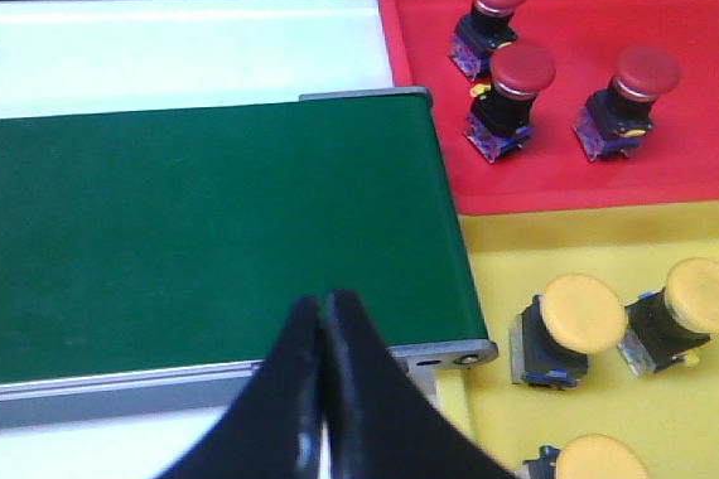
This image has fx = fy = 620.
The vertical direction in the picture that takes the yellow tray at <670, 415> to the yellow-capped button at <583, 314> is up.
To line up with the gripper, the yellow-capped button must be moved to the left in this image.
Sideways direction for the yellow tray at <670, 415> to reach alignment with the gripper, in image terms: left.
